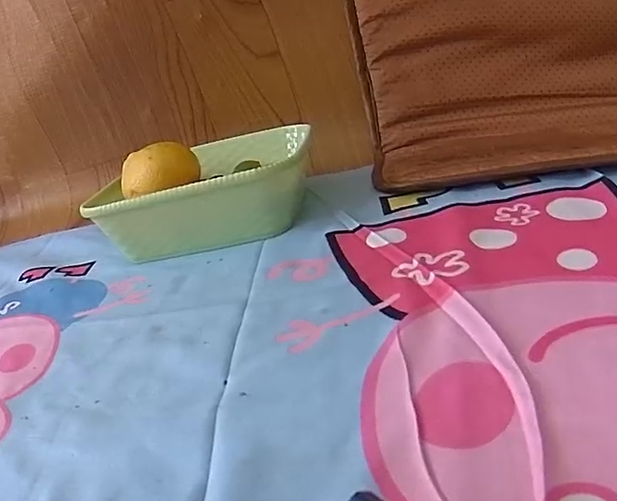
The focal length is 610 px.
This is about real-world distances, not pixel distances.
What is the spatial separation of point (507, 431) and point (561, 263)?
0.130 metres

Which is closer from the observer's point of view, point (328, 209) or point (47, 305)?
point (47, 305)

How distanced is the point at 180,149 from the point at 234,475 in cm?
31.2

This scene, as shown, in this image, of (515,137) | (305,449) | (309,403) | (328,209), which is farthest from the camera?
(515,137)

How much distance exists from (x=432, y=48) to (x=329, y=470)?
44.7 cm

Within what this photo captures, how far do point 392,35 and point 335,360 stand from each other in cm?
37.9

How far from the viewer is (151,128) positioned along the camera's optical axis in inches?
24.61

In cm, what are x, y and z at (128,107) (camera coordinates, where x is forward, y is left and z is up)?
(61.2, 17.8, 15.2)

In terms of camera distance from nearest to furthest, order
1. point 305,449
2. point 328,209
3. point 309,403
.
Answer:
point 305,449, point 309,403, point 328,209

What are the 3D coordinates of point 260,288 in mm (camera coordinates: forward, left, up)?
(365, 28, -22)

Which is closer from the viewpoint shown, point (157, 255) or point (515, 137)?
point (157, 255)

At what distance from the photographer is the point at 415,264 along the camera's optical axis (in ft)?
1.137

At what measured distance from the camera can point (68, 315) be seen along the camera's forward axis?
15.62 inches

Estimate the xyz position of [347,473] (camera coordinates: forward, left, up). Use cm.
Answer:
(21.6, -1.6, -8.0)

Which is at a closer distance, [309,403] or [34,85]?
[309,403]

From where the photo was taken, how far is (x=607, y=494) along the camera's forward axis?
180 mm

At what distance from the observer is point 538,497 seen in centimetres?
18.6

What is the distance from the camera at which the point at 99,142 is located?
2.068 feet

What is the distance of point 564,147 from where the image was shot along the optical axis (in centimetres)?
45.8

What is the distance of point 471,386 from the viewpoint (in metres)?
0.244

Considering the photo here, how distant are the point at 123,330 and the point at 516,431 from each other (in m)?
0.237

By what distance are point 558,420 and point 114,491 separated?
0.179m

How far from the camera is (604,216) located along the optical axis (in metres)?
0.353
